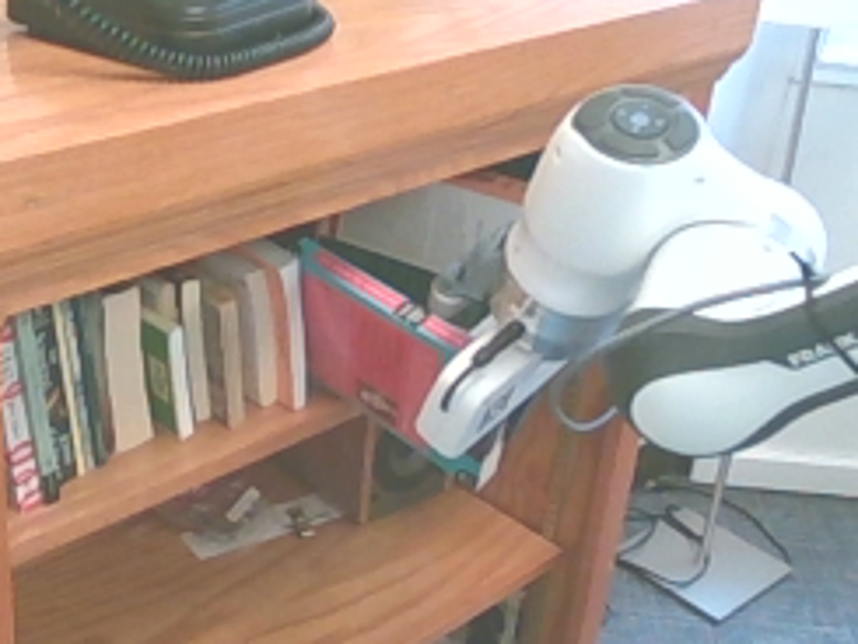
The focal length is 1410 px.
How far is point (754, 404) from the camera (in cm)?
73.8
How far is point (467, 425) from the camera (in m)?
0.90
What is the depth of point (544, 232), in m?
0.83
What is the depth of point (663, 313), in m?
0.76
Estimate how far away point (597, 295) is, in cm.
85.3
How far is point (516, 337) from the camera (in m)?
0.90
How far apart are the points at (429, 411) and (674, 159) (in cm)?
23.6
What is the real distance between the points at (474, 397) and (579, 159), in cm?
17.5
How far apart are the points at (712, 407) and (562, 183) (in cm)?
15.3
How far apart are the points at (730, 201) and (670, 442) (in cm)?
14.0
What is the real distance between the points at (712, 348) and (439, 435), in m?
0.23
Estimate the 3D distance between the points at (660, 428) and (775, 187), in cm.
16.3
